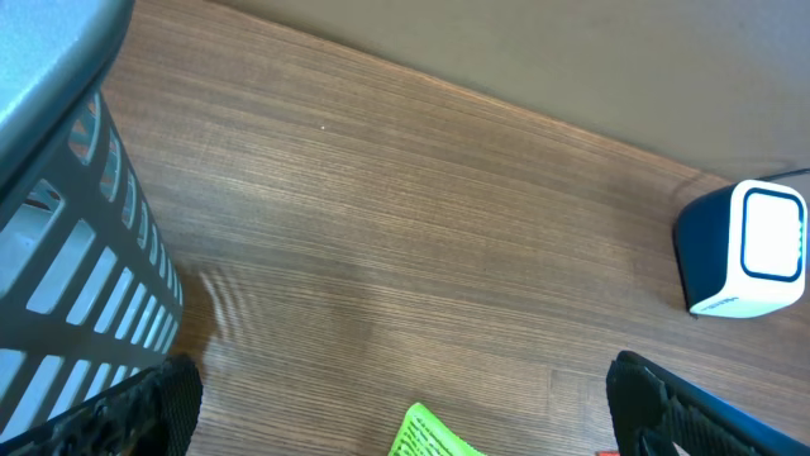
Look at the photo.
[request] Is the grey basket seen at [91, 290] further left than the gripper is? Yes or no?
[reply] Yes
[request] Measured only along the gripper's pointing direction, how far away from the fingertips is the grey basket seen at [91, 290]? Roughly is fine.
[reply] 6cm
